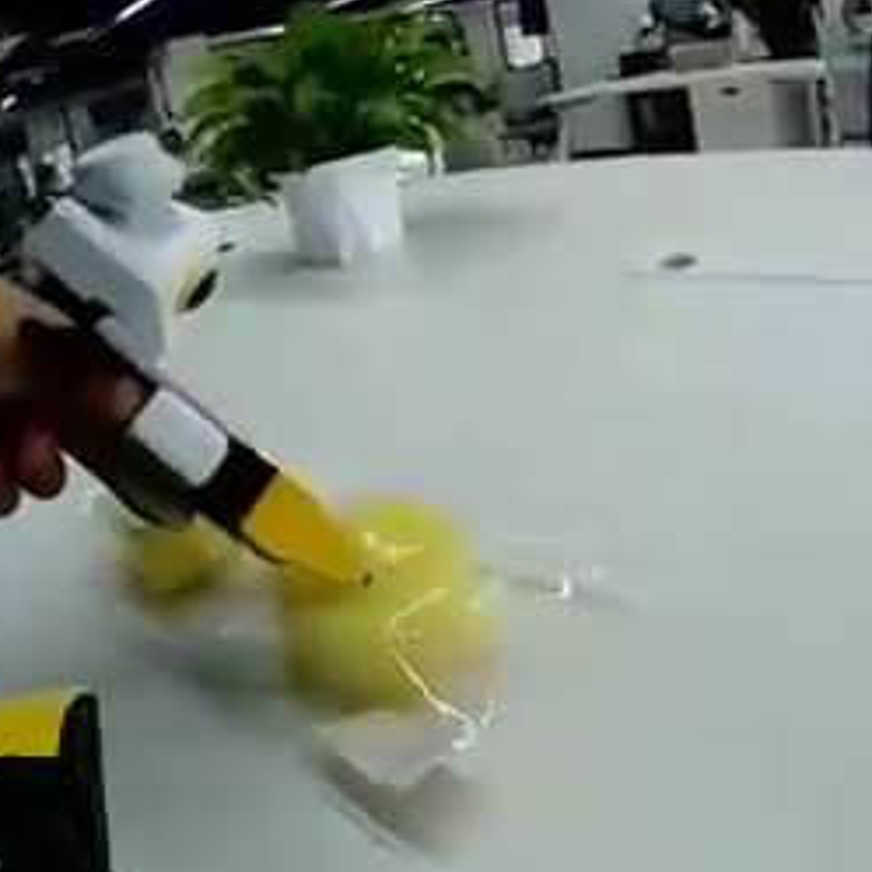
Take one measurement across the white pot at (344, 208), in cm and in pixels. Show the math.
True size ≈ 13.6 cm
Edges: (293, 226), (398, 198)
Size in pixels = sqrt((398 - 293)^2 + (226 - 198)^2) = 109 px
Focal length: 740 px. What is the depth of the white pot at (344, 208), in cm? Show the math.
Depth = focal length * true size / size in pixels = 740 * 13.6 / 109 = 92.3 cm
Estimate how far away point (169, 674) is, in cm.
26.6
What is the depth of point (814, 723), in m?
0.202
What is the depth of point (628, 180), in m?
1.117
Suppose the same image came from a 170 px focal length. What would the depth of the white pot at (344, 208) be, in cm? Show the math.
Depth = focal length * true size / size in pixels = 170 * 13.6 / 109 = 21.2 cm
